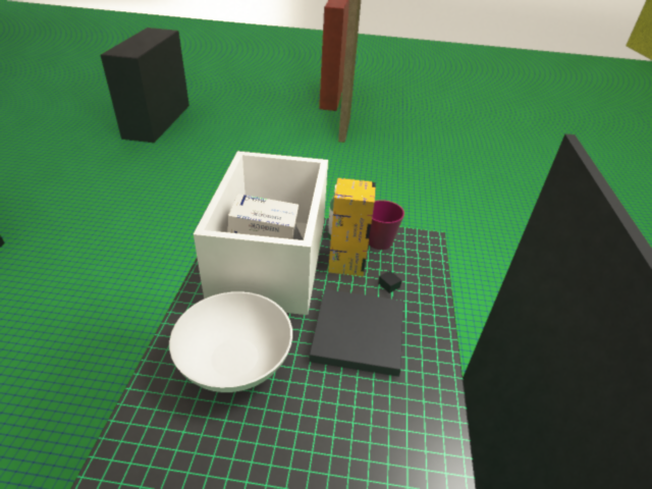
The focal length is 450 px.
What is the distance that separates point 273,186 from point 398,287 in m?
0.362

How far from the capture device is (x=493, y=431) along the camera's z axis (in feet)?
3.641

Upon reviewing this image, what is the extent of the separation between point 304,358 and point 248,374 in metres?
0.100

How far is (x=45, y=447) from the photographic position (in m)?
1.272

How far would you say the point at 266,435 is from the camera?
675 mm

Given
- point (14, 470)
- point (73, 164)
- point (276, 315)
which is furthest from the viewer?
point (73, 164)

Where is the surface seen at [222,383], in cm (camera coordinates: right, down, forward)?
(-16.7, 22.5, 73.0)

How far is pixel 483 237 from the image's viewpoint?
84.31 inches

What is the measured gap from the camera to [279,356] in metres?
0.755

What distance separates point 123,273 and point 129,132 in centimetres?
118.7

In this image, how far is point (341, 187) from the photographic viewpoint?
0.864 metres

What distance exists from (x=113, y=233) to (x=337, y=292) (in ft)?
4.912

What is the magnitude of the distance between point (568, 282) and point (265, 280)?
1.807ft

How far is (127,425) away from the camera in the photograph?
67.6 cm

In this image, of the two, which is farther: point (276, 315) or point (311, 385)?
point (276, 315)

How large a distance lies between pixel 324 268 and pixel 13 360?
3.915 ft

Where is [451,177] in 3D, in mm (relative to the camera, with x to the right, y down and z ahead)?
(713, -378, 2562)

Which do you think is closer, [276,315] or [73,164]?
[276,315]

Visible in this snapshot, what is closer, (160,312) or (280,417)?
(280,417)

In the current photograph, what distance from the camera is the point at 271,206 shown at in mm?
880

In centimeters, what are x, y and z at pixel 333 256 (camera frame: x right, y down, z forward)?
(1.6, 2.4, 92.8)

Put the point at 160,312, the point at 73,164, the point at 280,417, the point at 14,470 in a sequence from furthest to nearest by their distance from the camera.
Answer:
the point at 73,164 > the point at 160,312 > the point at 14,470 > the point at 280,417

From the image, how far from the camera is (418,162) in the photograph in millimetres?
2679
